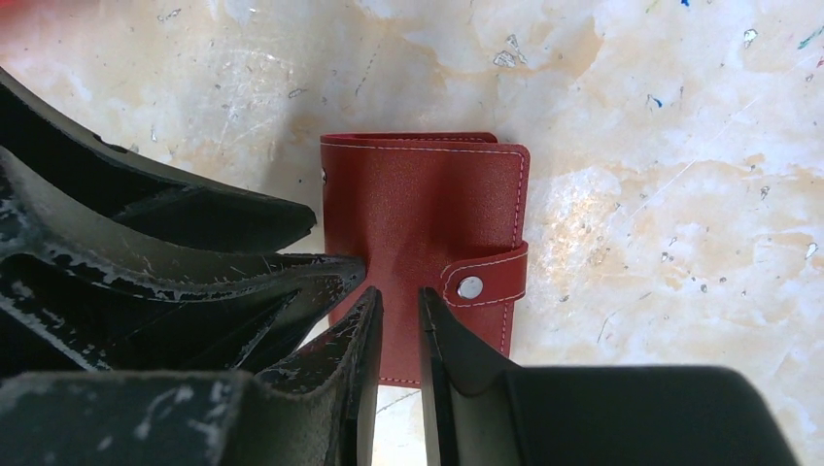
Quick sanity check: is the red card holder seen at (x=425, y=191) closer than 2cm to the end effector tips?
No.

